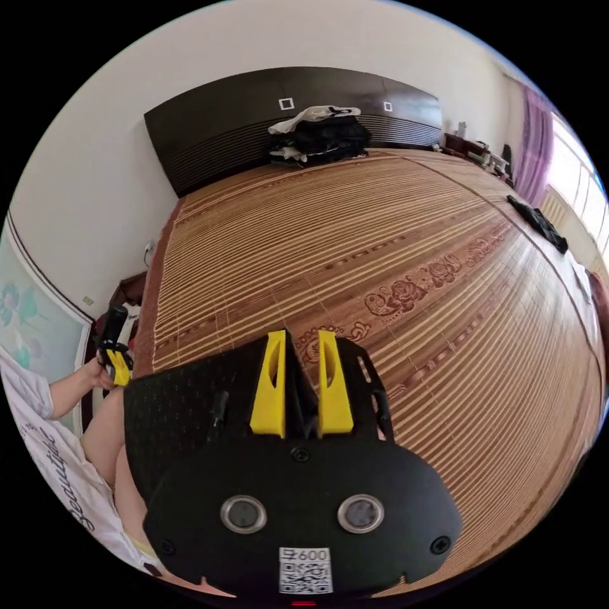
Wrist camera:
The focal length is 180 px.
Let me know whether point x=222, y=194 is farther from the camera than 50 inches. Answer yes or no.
no
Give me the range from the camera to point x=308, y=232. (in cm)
36.3 centimeters
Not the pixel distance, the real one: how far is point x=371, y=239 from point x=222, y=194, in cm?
63.9 centimeters
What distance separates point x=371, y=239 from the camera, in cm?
32.6 centimeters
